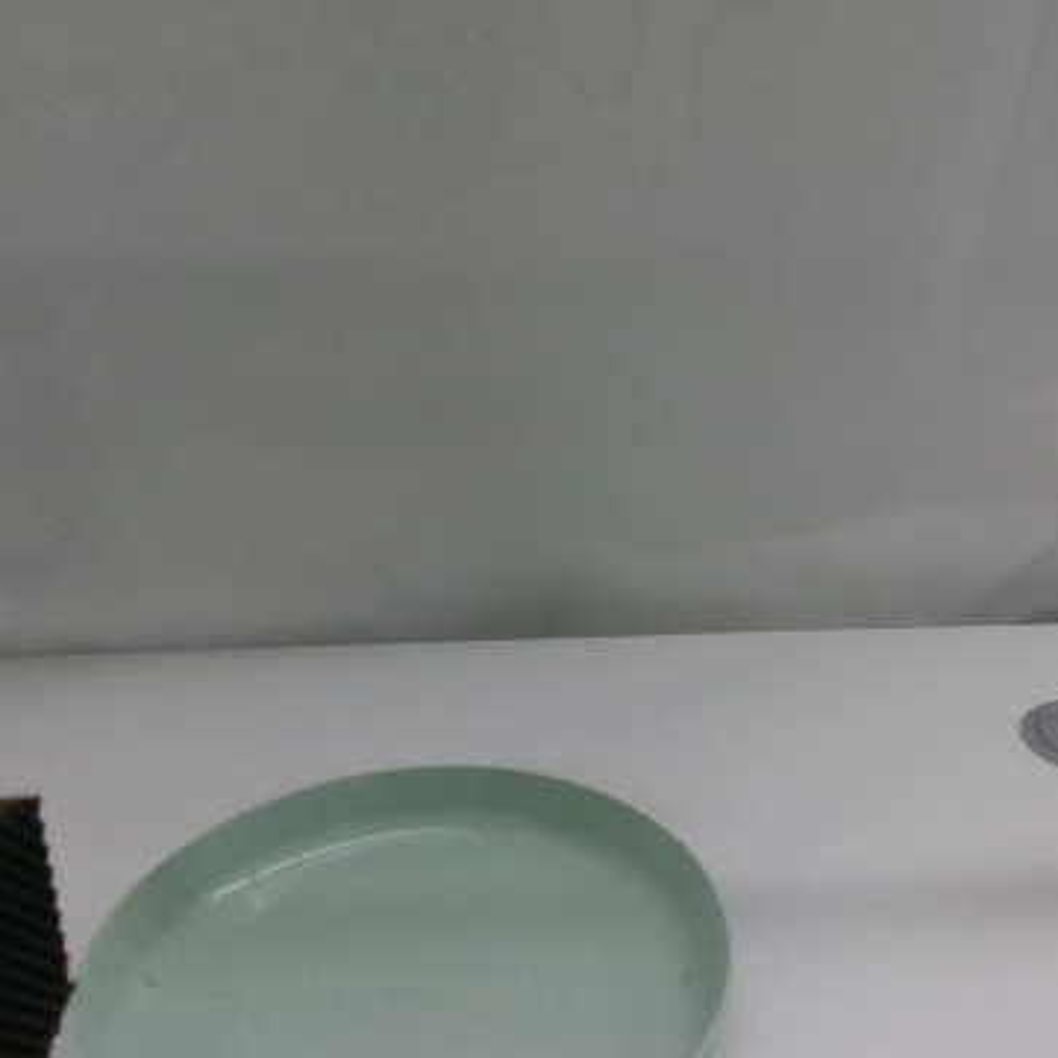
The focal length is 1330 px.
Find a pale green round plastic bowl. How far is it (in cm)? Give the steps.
Pixel: (448, 912)
Opposite edges: (116, 912), (721, 912)
Size in the image = 721 - 116 = 605 px
Physical size ≈ 18.4 cm
Distance = focal length * physical size / size in the image = 1330 * 18.4 / 605 = 40.4 cm
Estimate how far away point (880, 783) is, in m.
0.493
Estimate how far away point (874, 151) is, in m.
0.553
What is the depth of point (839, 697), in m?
0.552
